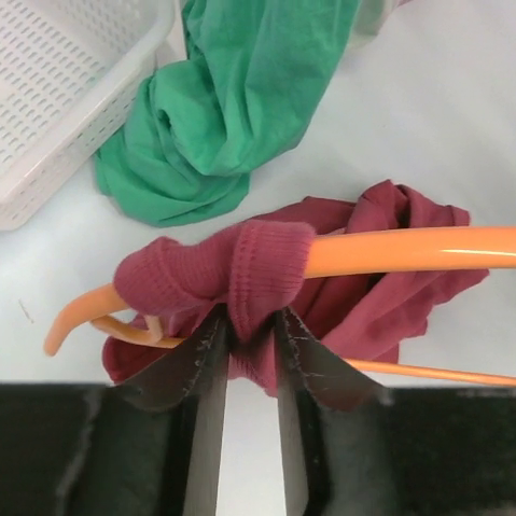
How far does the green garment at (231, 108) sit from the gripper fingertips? About 206 mm
